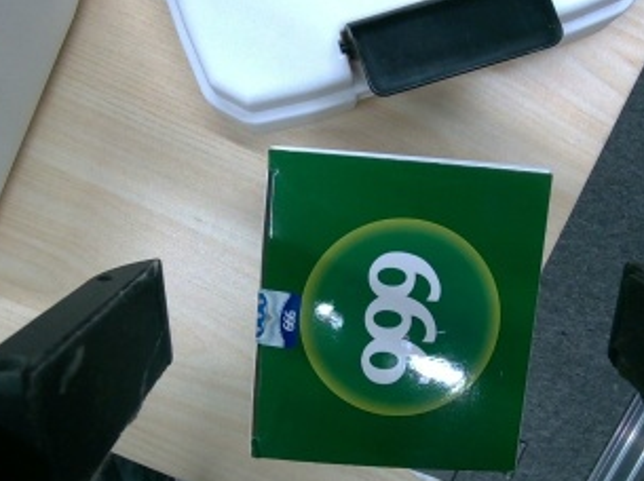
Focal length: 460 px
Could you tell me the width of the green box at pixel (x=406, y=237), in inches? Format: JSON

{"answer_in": 3}

